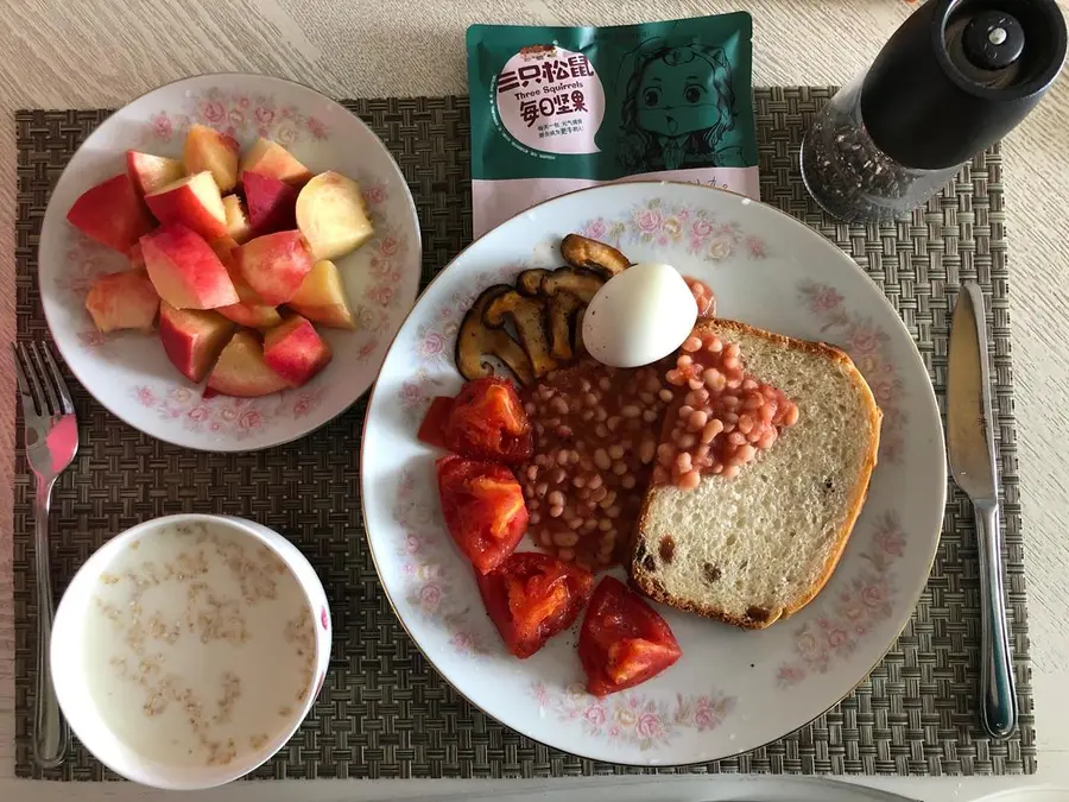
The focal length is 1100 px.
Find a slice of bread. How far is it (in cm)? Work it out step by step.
Position in the image: (770, 496)
Opposite edges: (696, 612), (848, 358)
Size in the image = √((848 − 696)² + (612 − 358)²) = 296 px
True size ≈ 12.7 cm
Depth = focal length × true size / size in the image = 1100 × 12.7 / 296 = 47.2 cm
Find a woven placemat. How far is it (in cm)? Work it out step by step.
Position in the image: (328, 523)
Opposite edges: (21, 487), (1019, 516)
Size in the image = √((1019 − 21)² + (516 − 487)²) = 998 px
True size ≈ 45.5 cm
Depth = focal length × true size / size in the image = 1100 × 45.5 / 998 = 50.2 cm
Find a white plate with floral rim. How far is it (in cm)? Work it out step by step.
Position in the image: (718, 657)
Opposite edges: (575, 752), (765, 206)
Size in the image = √((765 − 575)² + (752 − 206)²) = 578 px
True size ≈ 24.9 cm
Depth = focal length × true size / size in the image = 1100 × 24.9 / 578 = 47.4 cm
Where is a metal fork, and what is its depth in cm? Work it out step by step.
Position in the image: (44, 467)
Opposite edges: (44, 346), (48, 766)
Size in the image = √((48 − 44)² + (766 − 346)²) = 420 px
True size ≈ 19.1 cm
Depth = focal length × true size / size in the image = 1100 × 19.1 / 420 = 50.0 cm
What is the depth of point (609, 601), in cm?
47.0
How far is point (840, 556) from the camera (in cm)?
47.2
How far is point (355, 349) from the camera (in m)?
0.484
